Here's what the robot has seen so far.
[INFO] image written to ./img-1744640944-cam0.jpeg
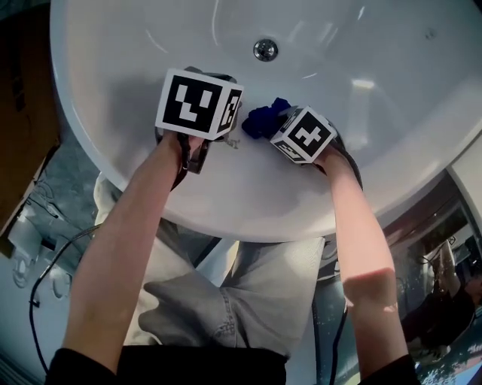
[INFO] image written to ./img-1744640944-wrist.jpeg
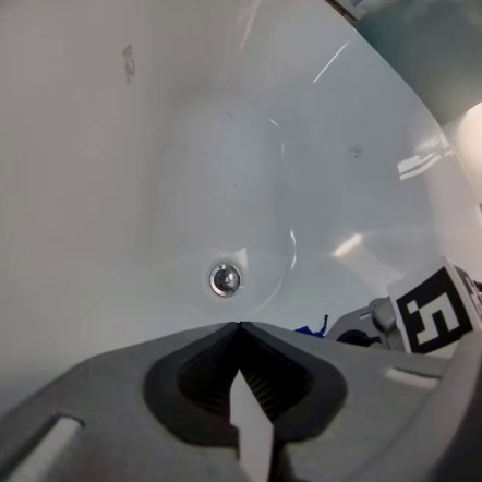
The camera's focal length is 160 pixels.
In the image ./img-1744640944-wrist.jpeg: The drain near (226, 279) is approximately 66 mm in width.
